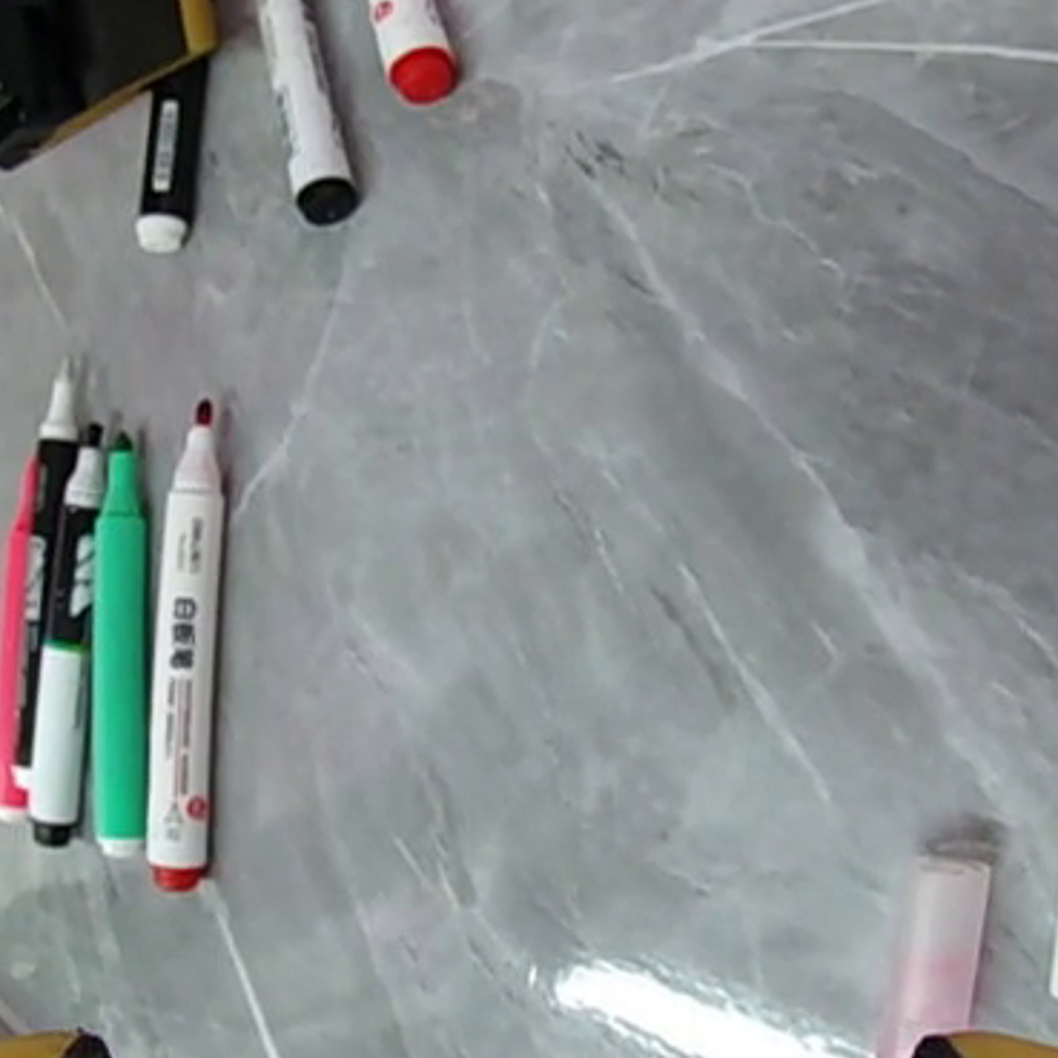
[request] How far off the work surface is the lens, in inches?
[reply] The lens's height over the work surface is 7.7 in.
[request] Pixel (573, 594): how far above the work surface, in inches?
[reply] Measured up from the work surface, pixel (573, 594) is at 0.0 in.
